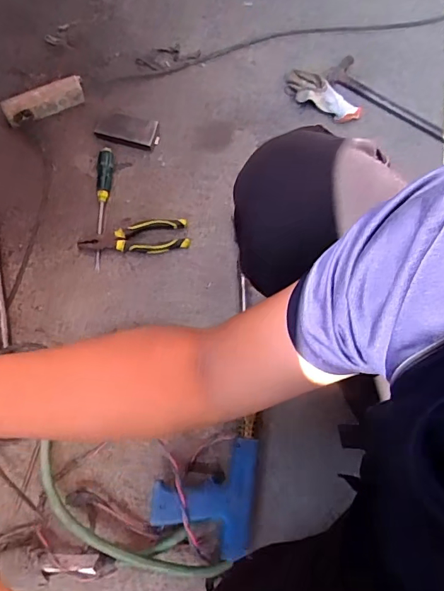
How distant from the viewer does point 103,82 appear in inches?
36.58

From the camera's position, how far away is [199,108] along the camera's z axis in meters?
0.931

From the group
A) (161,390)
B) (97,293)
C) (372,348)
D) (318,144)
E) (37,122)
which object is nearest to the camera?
(372,348)

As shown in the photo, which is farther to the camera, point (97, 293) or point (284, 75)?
point (284, 75)

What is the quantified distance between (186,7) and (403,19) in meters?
0.475

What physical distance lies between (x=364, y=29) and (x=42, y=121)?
2.298 ft

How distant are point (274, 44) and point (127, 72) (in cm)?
31.7

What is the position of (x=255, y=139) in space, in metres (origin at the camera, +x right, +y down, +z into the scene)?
(0.068, -0.313, 0.921)

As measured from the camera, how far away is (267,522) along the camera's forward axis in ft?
2.350

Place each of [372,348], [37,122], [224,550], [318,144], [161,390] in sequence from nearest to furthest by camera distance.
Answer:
[372,348]
[161,390]
[318,144]
[224,550]
[37,122]

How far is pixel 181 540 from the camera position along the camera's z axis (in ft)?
2.274

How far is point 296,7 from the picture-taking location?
979 mm

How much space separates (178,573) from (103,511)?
0.481 ft

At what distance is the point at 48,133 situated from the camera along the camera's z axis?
2.967 feet

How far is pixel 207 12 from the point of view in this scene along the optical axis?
1023 millimetres

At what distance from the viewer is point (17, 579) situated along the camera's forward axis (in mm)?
656

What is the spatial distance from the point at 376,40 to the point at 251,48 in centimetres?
26.1

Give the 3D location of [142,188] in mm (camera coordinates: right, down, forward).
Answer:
(-151, -203, 873)

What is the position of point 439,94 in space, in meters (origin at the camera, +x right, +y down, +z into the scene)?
(0.453, -0.419, 0.954)

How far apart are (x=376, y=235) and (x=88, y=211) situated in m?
0.674

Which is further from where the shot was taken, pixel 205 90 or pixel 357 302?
pixel 205 90

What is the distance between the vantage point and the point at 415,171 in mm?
908

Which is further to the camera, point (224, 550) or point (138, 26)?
point (138, 26)
